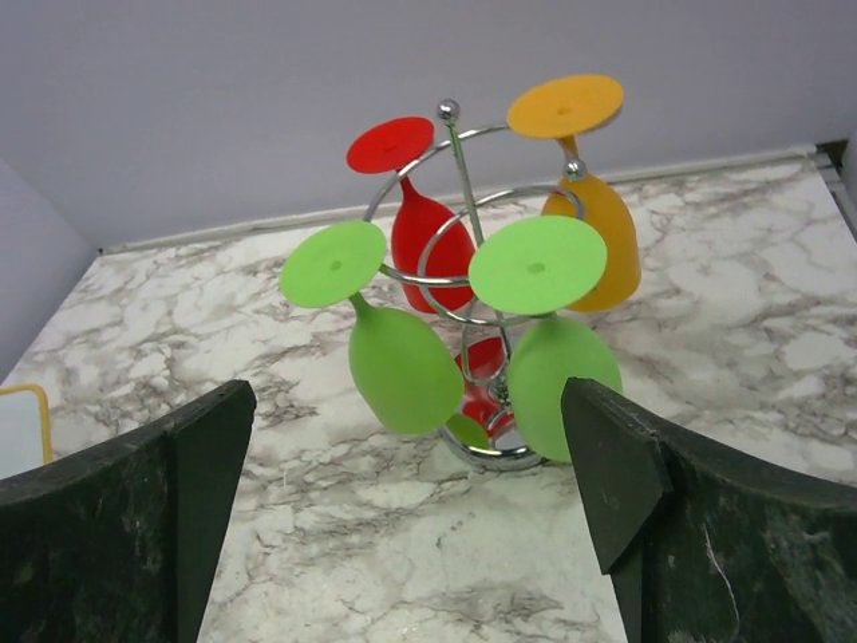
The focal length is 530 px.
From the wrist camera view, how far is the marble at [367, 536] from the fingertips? 36.9 centimeters
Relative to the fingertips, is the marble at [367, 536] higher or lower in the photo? lower
